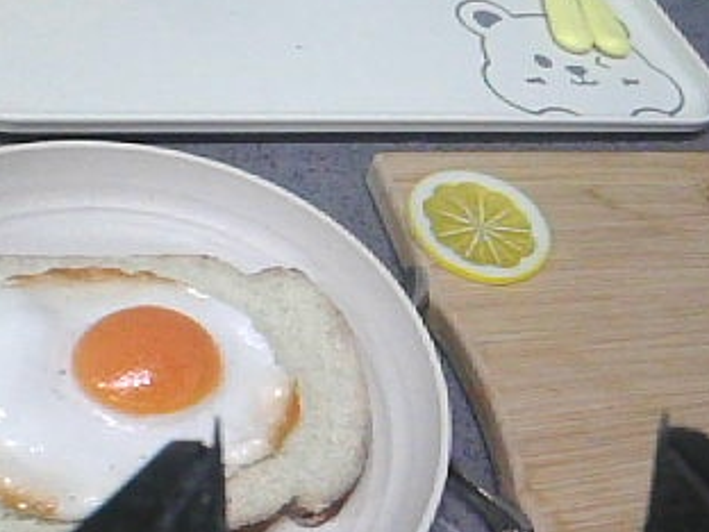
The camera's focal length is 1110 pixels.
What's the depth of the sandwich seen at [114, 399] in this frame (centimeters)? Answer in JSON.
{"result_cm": 32.1}

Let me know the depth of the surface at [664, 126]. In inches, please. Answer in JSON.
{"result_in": 20.8}

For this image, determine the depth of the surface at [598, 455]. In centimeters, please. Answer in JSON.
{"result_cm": 36.5}

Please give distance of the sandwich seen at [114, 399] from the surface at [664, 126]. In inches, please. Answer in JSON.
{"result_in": 12.5}

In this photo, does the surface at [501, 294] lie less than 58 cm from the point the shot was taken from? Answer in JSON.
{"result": true}

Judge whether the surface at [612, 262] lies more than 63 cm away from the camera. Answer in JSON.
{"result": false}

